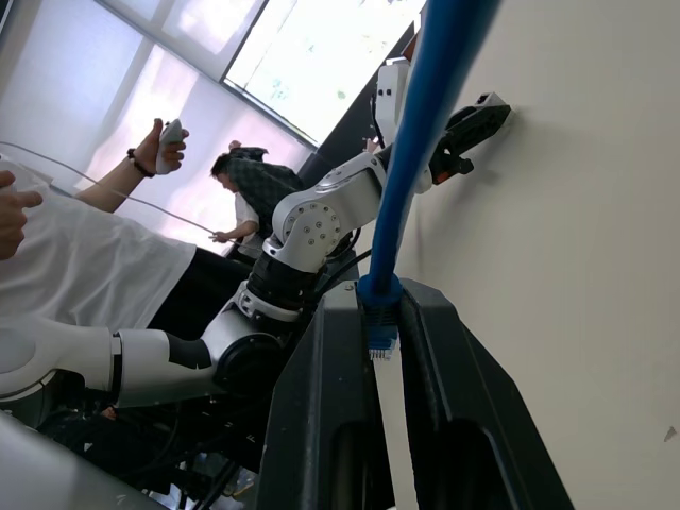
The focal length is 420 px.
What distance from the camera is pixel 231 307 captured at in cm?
43.2

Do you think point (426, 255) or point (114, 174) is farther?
point (114, 174)

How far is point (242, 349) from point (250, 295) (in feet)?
0.170

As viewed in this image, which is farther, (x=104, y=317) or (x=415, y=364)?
(x=104, y=317)

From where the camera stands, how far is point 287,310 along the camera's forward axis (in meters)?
0.418

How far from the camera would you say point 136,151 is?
0.956m

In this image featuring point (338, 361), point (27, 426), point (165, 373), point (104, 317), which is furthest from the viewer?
point (104, 317)

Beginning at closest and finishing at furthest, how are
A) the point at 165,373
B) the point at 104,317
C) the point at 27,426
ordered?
the point at 27,426, the point at 165,373, the point at 104,317

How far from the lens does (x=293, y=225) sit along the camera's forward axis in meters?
0.385

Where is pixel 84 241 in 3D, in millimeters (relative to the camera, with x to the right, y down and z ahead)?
(-491, -23, 820)

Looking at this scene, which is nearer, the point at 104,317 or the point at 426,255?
the point at 426,255

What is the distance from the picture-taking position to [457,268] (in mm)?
344

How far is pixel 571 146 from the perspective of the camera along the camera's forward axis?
0.300m

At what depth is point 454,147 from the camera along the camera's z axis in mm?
379

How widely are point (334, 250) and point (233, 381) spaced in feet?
0.520

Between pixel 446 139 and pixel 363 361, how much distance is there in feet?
1.131

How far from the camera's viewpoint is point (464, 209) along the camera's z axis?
37.5 cm

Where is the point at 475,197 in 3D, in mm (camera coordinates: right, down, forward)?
(125, -50, 370)

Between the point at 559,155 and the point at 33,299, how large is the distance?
2.708 feet

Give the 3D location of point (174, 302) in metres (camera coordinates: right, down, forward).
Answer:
(-0.328, 0.100, 0.862)

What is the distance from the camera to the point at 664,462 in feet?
0.546

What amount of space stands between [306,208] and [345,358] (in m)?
0.324

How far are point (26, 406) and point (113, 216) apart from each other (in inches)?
26.45
